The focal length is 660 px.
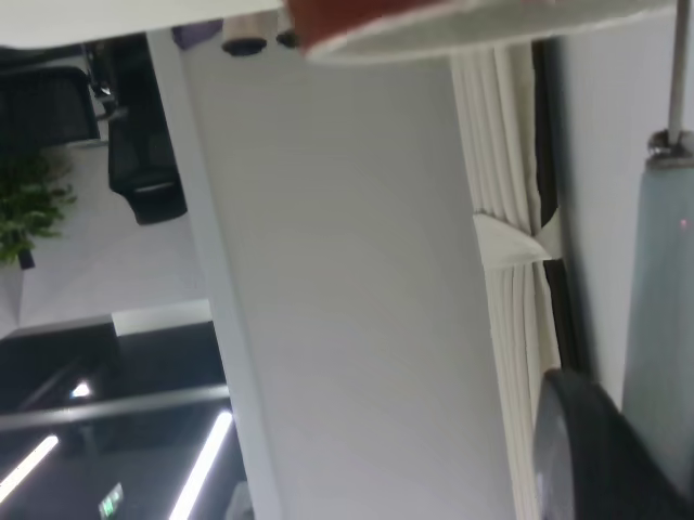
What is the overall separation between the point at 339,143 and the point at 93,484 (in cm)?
358.9

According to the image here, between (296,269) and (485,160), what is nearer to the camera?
(485,160)

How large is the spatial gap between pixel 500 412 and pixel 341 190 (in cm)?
63.9

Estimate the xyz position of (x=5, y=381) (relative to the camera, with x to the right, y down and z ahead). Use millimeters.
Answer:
(-2811, 924, 5421)

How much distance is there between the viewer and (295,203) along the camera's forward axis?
1.569m

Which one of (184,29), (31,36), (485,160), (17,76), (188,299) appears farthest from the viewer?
(188,299)

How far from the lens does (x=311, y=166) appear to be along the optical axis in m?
1.552

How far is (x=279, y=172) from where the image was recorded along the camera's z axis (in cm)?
156.6

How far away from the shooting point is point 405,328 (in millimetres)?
1561

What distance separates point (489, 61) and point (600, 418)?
119.0cm

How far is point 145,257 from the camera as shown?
5272 mm

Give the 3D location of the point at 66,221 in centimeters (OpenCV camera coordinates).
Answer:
(-229.0, -37.0, 534.2)

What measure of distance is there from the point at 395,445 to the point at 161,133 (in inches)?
97.66

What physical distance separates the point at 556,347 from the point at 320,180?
2.148 feet

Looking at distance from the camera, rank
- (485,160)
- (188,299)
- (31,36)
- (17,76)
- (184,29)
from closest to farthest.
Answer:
1. (31,36)
2. (485,160)
3. (184,29)
4. (17,76)
5. (188,299)

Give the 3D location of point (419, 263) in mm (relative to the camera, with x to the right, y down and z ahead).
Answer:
(151, -9, 1537)

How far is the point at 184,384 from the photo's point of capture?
16.469 feet

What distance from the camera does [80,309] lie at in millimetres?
5395

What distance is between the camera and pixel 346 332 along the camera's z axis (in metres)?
1.585

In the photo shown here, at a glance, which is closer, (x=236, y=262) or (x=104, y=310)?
(x=236, y=262)

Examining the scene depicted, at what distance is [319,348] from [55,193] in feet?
14.598

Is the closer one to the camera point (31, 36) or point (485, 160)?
point (31, 36)

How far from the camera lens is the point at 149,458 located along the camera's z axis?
4152 millimetres
